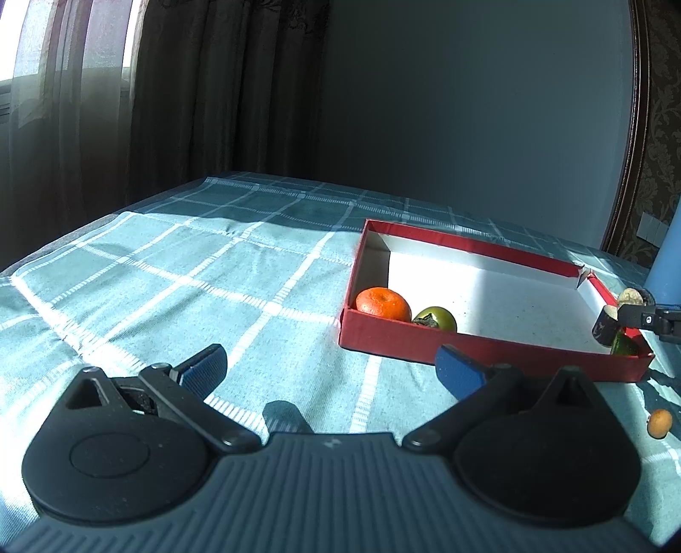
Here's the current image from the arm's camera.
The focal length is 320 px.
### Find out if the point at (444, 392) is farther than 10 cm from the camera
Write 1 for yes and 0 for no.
1

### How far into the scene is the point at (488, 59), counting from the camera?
The range from the camera to the point at (488, 59) is 88.1 cm.

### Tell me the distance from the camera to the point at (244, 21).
The scene depth at the point at (244, 21) is 73.2 cm.

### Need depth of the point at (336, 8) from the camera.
The z-distance from the camera to the point at (336, 8) is 102.9 cm.

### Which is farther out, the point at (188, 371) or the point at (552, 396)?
Of the point at (188, 371) and the point at (552, 396), the one farther from the camera is the point at (188, 371).

